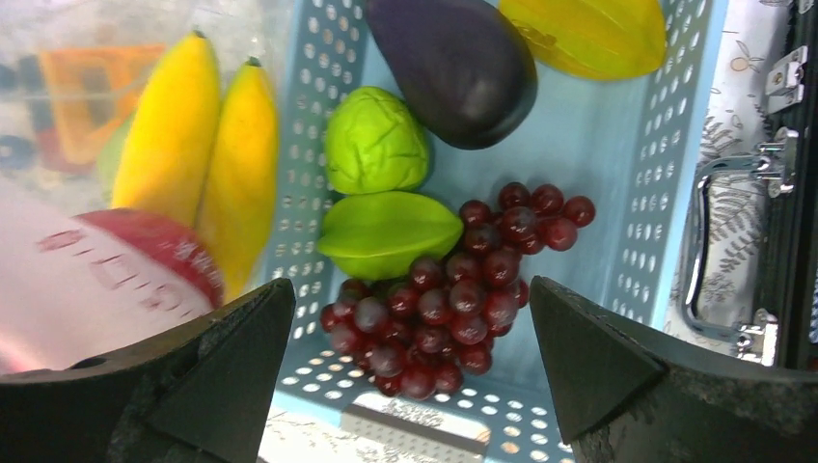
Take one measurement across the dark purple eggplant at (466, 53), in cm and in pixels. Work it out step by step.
Real span ~ 7.0 cm
Opposite edges: (400, 88), (515, 28)
Span in the image = sqrt((515 - 400)**2 + (88 - 28)**2) = 130 px
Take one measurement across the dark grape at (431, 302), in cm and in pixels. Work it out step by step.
Real span ~ 2.0 cm
Opposite edges: (427, 290), (439, 324)
Span in the image = sqrt((439 - 427)**2 + (324 - 290)**2) = 36 px
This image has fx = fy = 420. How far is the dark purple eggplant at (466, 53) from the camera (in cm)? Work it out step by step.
Distance from the camera = focal length * real span / span in the image = 420 * 7.0 / 130 = 22.6 cm
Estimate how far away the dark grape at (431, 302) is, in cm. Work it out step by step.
Distance from the camera = focal length * real span / span in the image = 420 * 2.0 / 36 = 23.3 cm
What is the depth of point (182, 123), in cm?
19.5
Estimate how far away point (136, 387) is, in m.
0.067
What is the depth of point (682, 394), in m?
0.065
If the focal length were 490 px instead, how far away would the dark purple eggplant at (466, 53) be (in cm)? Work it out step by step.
Distance from the camera = focal length * real span / span in the image = 490 * 7.0 / 130 = 26.4 cm
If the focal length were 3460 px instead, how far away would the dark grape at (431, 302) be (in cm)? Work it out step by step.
Distance from the camera = focal length * real span / span in the image = 3460 * 2.0 / 36 = 192.2 cm
